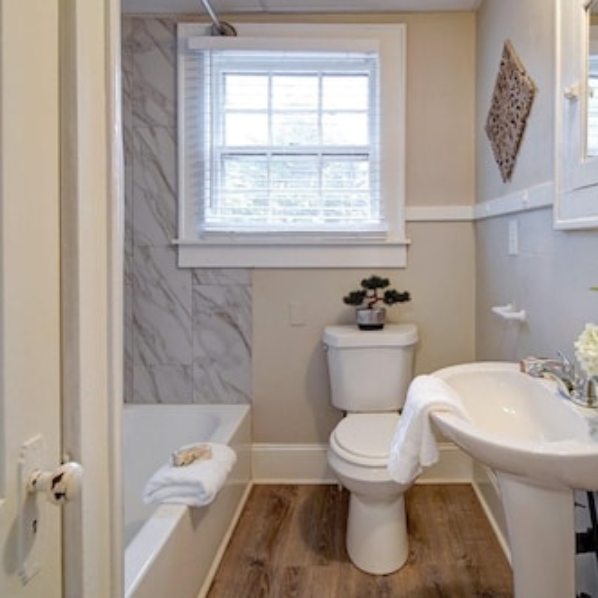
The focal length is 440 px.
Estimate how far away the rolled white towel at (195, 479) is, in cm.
144.3
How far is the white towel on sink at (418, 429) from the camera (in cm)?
115.4
